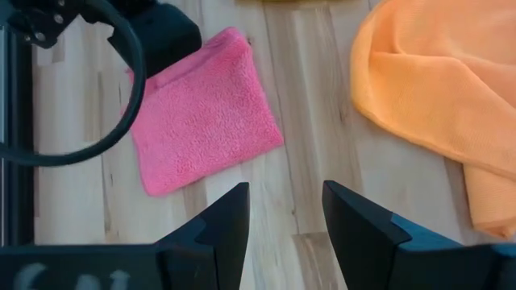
Query: If the left and right halves of the photo were swapped, would the part of the orange towel at column 434, row 51 end up in the right half?
Result: No.
Query: Pulling the orange towel at column 434, row 51 to centre it in the picture: is the trailing edge its left or right side?
Result: Right.
